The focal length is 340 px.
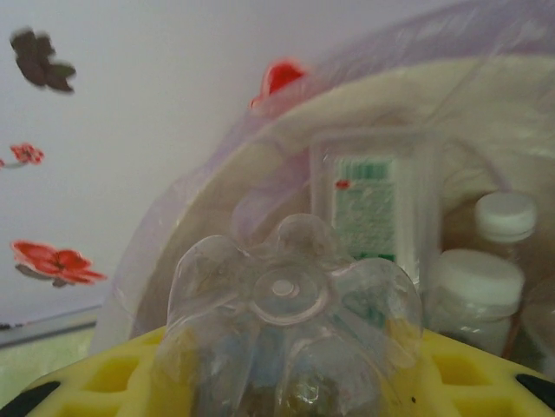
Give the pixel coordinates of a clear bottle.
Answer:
[286, 304]

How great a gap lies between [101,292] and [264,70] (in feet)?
1.313

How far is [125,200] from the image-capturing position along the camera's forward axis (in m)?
0.323

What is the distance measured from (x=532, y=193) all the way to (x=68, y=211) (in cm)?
37.8

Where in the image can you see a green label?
(368, 204)

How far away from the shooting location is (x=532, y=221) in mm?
200

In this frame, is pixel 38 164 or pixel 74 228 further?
pixel 74 228

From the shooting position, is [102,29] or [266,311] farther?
[102,29]

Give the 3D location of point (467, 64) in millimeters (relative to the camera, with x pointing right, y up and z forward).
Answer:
(89, 68, 159)

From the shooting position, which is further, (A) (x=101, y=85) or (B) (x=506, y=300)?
(A) (x=101, y=85)

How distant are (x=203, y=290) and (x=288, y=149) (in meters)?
0.123

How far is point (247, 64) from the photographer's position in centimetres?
22.8

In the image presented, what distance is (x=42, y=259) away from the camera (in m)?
0.386

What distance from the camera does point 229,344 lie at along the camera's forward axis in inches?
2.55

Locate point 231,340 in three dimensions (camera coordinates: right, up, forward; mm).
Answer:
(-9, -25, 65)

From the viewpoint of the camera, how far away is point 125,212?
1.108 feet

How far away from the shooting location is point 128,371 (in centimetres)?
6.8

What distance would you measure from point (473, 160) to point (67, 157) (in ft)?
0.976

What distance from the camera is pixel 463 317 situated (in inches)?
7.08
